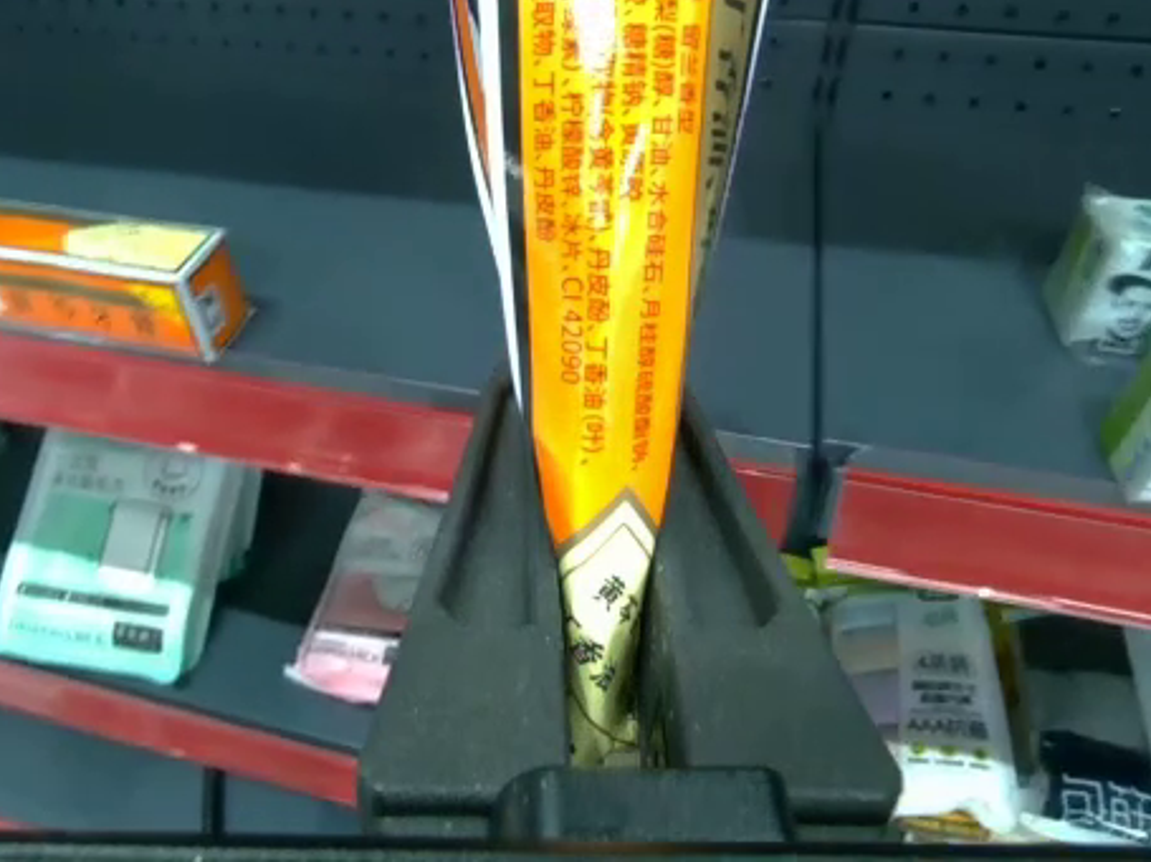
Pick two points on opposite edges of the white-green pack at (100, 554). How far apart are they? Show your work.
Real span ≈ 18.6 cm
Edges: (13, 540), (220, 575)
Span in the image = √((220 − 13)² + (575 − 540)²) = 210 px
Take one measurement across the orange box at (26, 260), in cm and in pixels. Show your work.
Real span ≈ 5.5 cm
Edges: (16, 324), (35, 205)
Span in the image = √((35 − 16)² + (324 − 205)²) = 121 px
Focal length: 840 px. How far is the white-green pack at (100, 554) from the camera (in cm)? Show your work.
Depth = focal length × real span / span in the image = 840 × 18.6 / 210 = 74.4 cm
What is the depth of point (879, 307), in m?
0.370
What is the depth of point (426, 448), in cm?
34.3
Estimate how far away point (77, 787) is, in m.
1.011
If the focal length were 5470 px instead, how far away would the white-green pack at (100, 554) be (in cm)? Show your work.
Depth = focal length × real span / span in the image = 5470 × 18.6 / 210 = 484.5 cm
